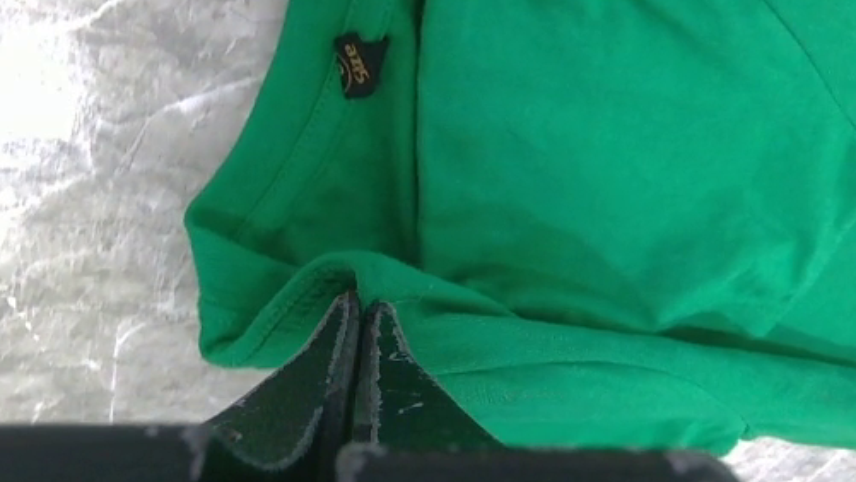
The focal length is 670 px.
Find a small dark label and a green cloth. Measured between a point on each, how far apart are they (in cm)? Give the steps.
Small dark label: pixel (359, 58), depth ≈ 17.6 cm
Green cloth: pixel (633, 183), depth ≈ 22.5 cm
Offset in the image plane ≈ 9.4 cm
Depth offset = 22.5 - 17.6 = 4.9 cm
Total distance = √(offset in the image plane² + depth offset²) = √(9.4² + 4.9²) = 10.6 cm
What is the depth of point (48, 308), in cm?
19.0
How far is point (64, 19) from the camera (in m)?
0.157
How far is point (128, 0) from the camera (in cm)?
15.9
